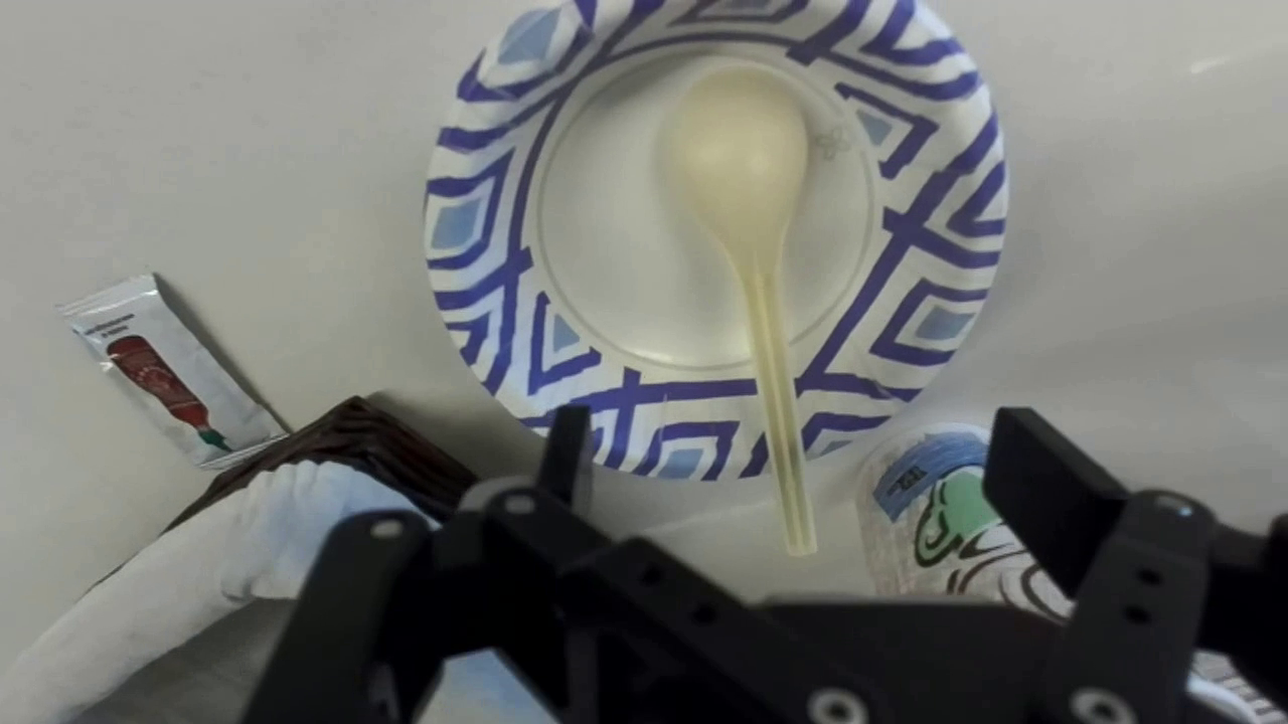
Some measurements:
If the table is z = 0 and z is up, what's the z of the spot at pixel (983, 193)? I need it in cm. Relative to the table, the height of the spot at pixel (983, 193) is 3.2 centimetres.
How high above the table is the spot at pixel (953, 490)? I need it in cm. Relative to the table, the height of the spot at pixel (953, 490) is 3.3 centimetres.
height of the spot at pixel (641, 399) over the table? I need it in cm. Measured up from the table, the spot at pixel (641, 399) is at 1.9 centimetres.
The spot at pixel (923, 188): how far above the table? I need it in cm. The spot at pixel (923, 188) is 1.7 centimetres above the table.
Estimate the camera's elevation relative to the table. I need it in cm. The camera is 20.8 centimetres above the table.
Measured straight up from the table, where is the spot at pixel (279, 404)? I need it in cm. Measured up from the table, the spot at pixel (279, 404) is at 0.0 centimetres.
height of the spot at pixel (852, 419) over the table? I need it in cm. Measured up from the table, the spot at pixel (852, 419) is at 3.4 centimetres.
